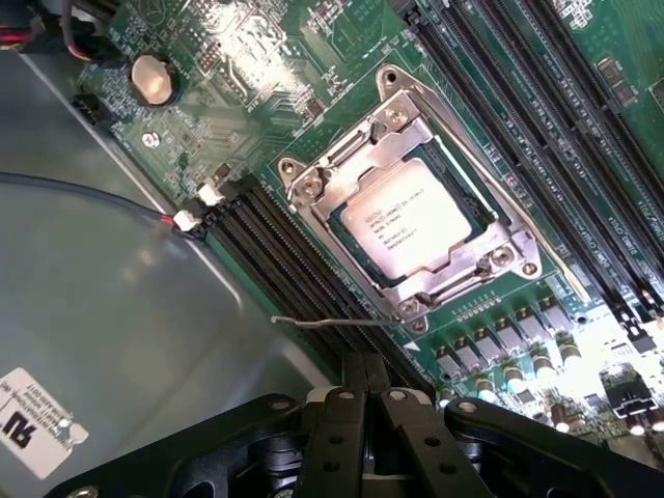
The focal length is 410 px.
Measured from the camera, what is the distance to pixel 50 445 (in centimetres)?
12.1

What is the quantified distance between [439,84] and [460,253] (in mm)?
67

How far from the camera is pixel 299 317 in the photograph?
0.694 ft

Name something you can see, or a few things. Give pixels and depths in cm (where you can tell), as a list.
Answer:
- green motherboard (498, 343): 18.5 cm
- thin wire lever (333, 321)
- cpu (415, 221): 16.8 cm
- round silver coin battery (154, 81): 17.8 cm

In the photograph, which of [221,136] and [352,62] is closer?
[352,62]

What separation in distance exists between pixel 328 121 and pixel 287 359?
0.12 metres

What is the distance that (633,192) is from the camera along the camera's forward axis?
0.15 metres

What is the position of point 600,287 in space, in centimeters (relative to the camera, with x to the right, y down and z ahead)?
(10.7, 1.4, 16.2)

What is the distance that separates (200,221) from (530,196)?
0.469 feet

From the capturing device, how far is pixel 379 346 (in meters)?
0.21

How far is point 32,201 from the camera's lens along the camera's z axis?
156 millimetres

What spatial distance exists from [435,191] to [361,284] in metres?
0.06

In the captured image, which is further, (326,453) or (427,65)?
(427,65)

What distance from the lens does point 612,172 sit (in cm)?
14.3

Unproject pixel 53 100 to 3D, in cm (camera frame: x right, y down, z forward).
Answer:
(-13.0, -7.2, 18.9)

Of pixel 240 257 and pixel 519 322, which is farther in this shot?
pixel 240 257

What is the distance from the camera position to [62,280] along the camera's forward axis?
15.0cm

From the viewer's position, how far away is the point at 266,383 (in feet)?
0.66
